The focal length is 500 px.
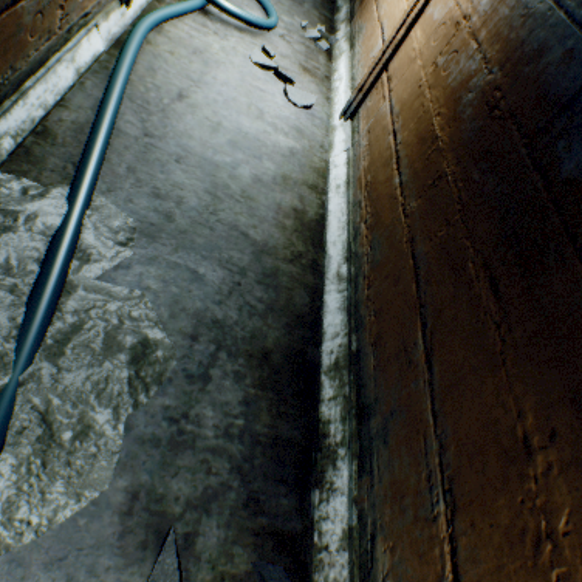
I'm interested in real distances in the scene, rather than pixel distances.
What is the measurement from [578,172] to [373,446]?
3.71 feet

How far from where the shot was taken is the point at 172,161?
262 cm

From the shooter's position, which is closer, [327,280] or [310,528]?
[310,528]

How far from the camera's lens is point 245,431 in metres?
1.95

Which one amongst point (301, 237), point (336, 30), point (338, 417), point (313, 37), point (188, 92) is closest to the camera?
point (338, 417)

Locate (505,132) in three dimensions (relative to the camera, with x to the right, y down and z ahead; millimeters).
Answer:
(768, -568, 1647)

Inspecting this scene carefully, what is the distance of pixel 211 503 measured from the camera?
5.76 feet

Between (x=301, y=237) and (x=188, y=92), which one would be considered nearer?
(x=301, y=237)

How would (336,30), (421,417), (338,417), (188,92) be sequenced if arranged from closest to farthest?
(421,417)
(338,417)
(188,92)
(336,30)

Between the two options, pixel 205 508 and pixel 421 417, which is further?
pixel 205 508

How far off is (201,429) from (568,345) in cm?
127

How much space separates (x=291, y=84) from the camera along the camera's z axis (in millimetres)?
3716

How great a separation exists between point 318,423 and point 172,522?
0.64m

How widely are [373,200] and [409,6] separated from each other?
144 cm

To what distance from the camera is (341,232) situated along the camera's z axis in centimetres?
273

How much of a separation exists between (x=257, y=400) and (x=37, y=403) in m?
0.76

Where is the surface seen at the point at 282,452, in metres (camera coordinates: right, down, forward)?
(-0.02, 0.59, 1.96)

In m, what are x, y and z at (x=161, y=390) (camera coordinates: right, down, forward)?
(-0.45, 0.34, 1.90)

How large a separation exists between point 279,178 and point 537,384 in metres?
2.08

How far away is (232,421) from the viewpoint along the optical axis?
1.95 meters

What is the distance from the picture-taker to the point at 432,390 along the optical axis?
159 centimetres

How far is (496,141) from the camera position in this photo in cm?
168

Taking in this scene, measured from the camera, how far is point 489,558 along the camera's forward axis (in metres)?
1.20
